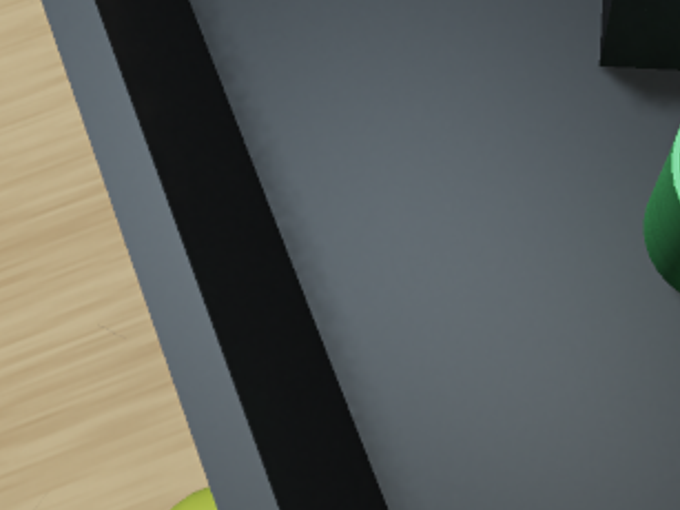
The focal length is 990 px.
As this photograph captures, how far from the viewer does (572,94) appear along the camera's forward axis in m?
0.48

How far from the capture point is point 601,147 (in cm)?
47.3

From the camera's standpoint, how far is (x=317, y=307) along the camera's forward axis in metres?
0.48

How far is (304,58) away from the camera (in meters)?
0.51

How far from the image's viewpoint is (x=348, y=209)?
48.7cm

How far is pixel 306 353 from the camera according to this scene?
0.40 metres

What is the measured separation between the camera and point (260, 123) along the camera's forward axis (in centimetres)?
50.6

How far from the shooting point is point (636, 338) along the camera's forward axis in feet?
1.47
